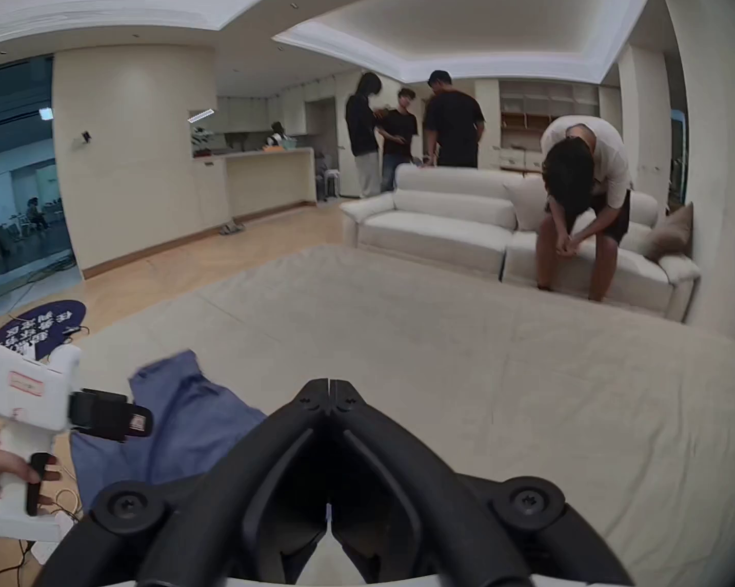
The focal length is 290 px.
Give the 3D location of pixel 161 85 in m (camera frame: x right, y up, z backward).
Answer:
(-2.080, 2.141, -1.956)

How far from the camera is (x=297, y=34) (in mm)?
2591

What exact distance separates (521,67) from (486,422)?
18.839 ft

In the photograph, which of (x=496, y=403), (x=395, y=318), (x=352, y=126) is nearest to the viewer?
(x=496, y=403)

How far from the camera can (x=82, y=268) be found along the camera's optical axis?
75.52 inches

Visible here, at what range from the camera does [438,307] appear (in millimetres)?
799

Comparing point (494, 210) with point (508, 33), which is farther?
point (508, 33)

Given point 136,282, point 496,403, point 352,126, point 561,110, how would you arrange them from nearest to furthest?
point 496,403
point 136,282
point 352,126
point 561,110

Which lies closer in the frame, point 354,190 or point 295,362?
point 295,362

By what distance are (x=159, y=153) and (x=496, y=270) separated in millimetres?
3288

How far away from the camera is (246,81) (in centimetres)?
390.3

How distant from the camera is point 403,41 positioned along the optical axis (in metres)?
3.345

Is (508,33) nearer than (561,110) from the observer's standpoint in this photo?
Yes

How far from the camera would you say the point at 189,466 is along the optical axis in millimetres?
341

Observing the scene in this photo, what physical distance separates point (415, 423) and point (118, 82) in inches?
136.51

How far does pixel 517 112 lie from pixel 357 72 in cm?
304.8

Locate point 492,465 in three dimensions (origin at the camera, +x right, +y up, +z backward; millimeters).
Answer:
(192, -259, -372)

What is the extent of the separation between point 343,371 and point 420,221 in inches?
74.47

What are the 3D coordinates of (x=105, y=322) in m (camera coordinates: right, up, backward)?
(-1.723, -0.254, -1.411)

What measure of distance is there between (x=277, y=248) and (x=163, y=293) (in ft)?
3.969

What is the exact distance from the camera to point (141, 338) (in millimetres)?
618

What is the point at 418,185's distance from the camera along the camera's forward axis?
2.495m

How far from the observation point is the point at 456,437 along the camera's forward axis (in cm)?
42.5
